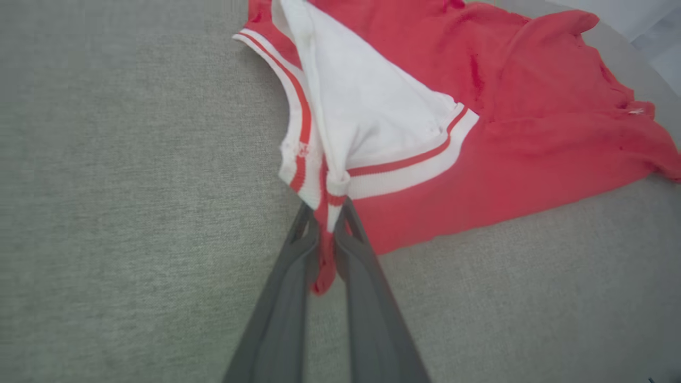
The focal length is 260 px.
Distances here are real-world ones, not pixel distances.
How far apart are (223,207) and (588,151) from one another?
0.283 m

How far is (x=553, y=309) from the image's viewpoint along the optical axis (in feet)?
0.546

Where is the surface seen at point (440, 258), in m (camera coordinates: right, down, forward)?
(0.062, 0.047, 0.160)

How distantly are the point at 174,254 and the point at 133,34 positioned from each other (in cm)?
16.6

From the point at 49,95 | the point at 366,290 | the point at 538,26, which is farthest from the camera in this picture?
the point at 538,26

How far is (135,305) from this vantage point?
0.386ft

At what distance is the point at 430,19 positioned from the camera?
25.2cm

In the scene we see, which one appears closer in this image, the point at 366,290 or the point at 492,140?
the point at 366,290

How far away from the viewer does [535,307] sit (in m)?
0.164

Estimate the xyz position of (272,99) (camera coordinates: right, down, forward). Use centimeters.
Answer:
(-4.5, -5.7, 17.8)

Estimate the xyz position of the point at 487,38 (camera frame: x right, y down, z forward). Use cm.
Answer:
(14.5, -14.3, 25.2)

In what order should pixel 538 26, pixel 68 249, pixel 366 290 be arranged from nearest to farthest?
pixel 366 290, pixel 68 249, pixel 538 26

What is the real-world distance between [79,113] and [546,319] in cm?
31.7

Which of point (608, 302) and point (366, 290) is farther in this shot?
point (608, 302)

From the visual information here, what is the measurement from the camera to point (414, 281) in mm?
151

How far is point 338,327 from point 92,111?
18.8cm

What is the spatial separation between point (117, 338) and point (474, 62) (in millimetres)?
311

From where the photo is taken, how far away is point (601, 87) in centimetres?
26.0

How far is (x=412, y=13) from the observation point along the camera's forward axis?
0.252 m

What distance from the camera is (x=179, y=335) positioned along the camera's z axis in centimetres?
11.7

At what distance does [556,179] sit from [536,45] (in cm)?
17.5

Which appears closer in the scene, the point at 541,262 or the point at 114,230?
the point at 114,230

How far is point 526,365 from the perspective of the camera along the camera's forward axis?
150mm
